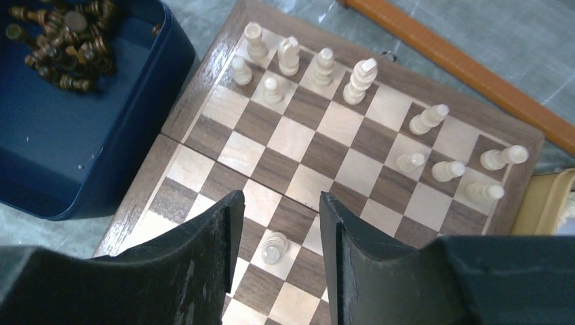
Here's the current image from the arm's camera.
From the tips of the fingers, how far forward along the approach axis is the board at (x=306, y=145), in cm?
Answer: 8.4 cm
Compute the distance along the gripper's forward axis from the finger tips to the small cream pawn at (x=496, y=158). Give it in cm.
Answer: 6.7 cm
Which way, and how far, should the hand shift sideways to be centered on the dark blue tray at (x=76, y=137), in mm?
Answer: 193 mm to the left
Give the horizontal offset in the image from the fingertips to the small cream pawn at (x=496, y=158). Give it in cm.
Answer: 16.4 cm to the right
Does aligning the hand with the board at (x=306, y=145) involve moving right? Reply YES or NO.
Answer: YES
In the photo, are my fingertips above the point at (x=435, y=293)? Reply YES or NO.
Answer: YES
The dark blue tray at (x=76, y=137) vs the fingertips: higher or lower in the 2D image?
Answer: higher
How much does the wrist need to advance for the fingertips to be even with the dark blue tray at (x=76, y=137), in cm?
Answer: 10.7 cm
